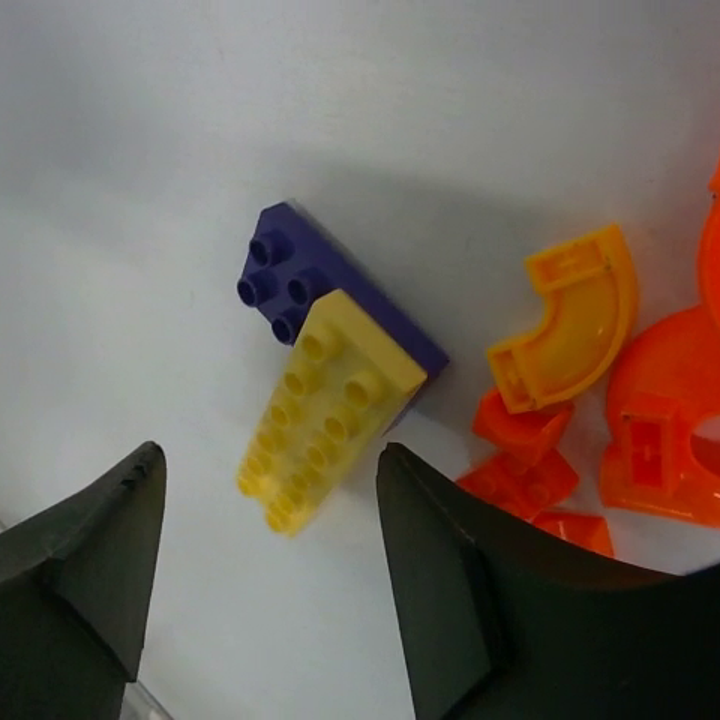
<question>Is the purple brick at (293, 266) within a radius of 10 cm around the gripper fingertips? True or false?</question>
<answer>true</answer>
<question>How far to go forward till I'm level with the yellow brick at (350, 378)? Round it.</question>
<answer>approximately 1 cm</answer>
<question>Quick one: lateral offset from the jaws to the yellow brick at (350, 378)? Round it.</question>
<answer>right: 2 cm</answer>
